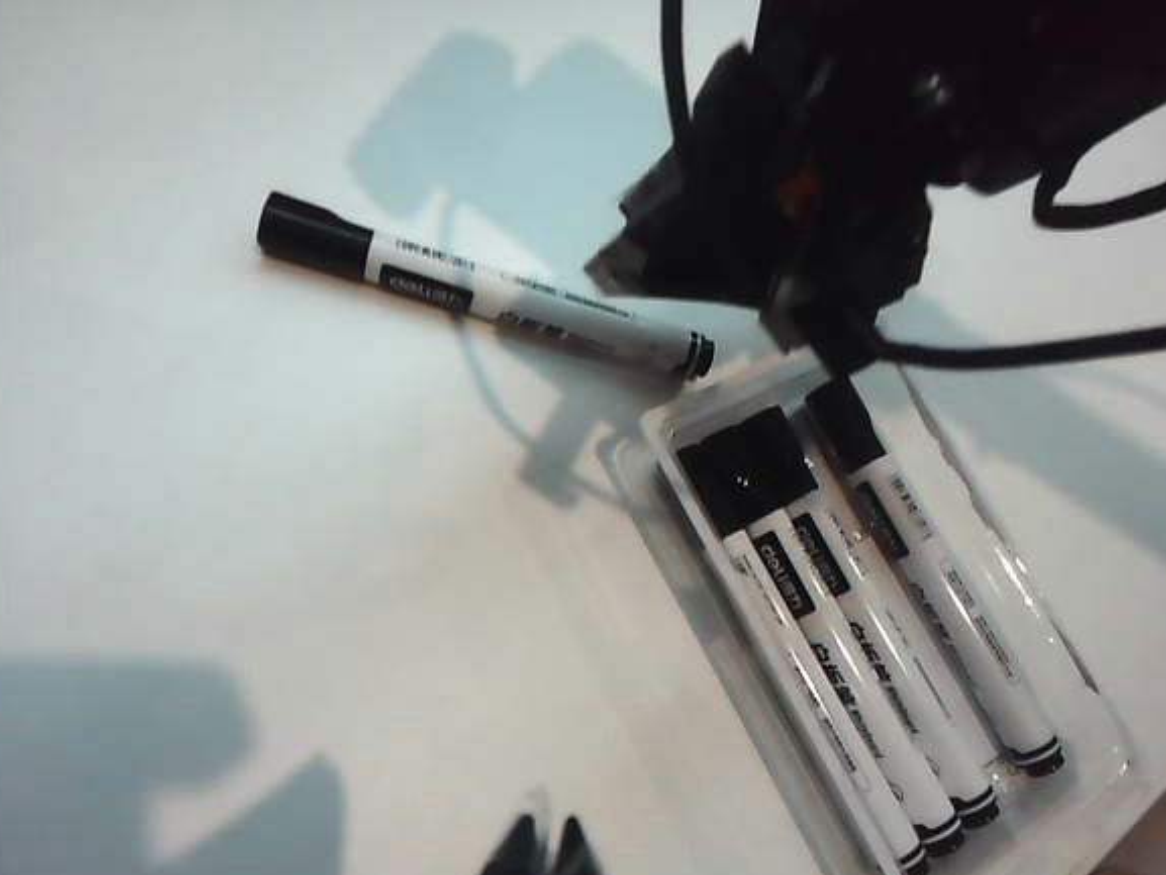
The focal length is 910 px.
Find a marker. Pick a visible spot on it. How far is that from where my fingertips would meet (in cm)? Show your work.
Where the fingertips would meet: pixel (543, 855), depth ≈ 9.5 cm
Marker: pixel (304, 233), depth ≈ 26.6 cm
Ahead = object depth − fingertip depth = 26.6 − 9.5 = 17.1 cm
Right of the fingertips ≈ -8.6 cm
Down from the fingertips ≈ -11.1 cm
Straight-line distance = √(ahead² + right² + down²) = √(17.1² + (-8.6)² + (-11.1)²) = 22.1 cm
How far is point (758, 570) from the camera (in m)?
0.278
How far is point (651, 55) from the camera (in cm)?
34.8
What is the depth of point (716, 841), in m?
0.264
